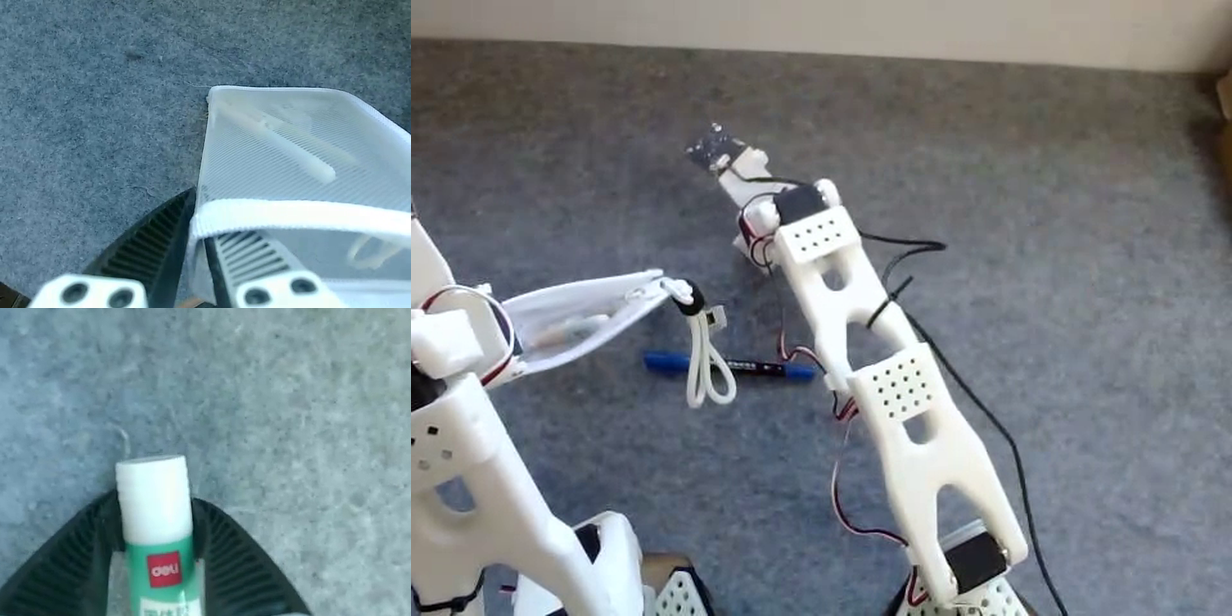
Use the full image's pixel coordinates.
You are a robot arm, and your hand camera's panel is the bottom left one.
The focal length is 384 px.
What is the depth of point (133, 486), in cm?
11.7
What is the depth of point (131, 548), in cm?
11.9
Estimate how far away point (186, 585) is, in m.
0.119
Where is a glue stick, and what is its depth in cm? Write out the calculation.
Location: (153, 485)
Endpoints: (127, 552), (192, 545)
Size in pixels = √((192 − 127)² + (552 − 545)²) = 65 px
Physical size ≈ 2.0 cm
Depth = focal length × physical size / size in pixels = 384 × 2.0 / 65 = 11.8 cm
